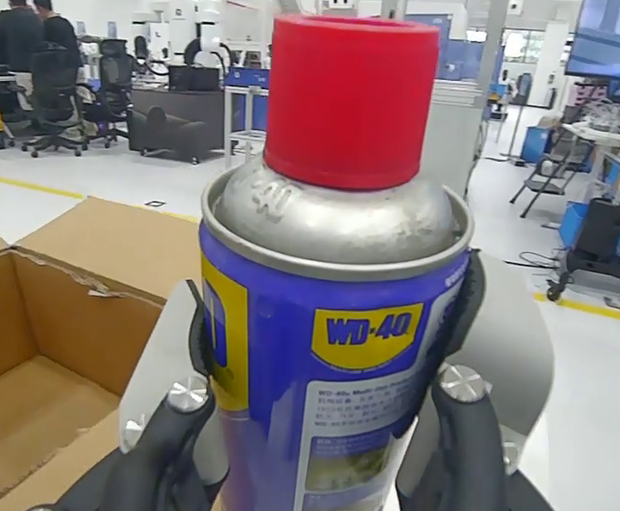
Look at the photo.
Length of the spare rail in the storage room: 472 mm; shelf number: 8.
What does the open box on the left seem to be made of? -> It seems to be made of brown cardboard.
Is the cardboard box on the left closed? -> No, the box is open.
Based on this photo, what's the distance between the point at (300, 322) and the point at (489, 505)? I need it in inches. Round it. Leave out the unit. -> 2
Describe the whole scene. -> A gripper with black fingers is holding a blue and yellow WD-40 can with a red cap. An open cardboard box is to the left. Behind them is a bright room with a pale floor, office chairs, a dark sofa and various equipment, and people at the far left.
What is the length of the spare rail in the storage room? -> The spare rail is 472 mm long.
